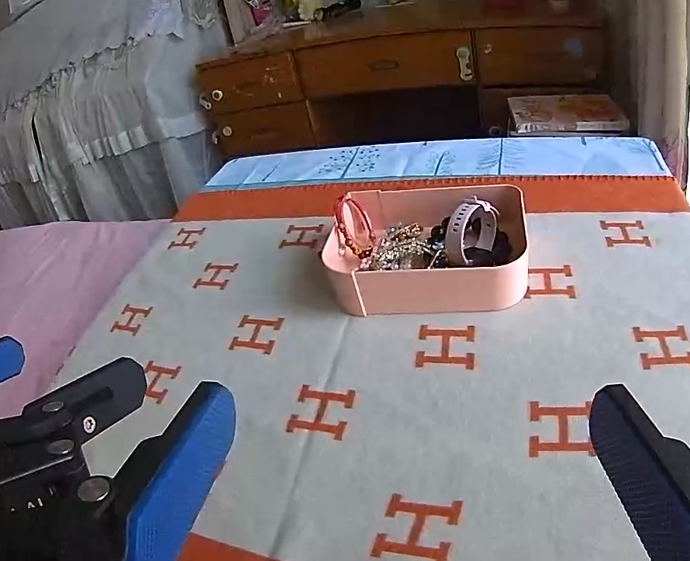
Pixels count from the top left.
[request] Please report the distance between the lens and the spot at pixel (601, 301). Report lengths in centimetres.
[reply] 36.1 cm
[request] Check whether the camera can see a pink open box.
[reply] yes
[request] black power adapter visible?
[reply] no
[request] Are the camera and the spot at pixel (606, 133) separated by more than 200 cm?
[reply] no
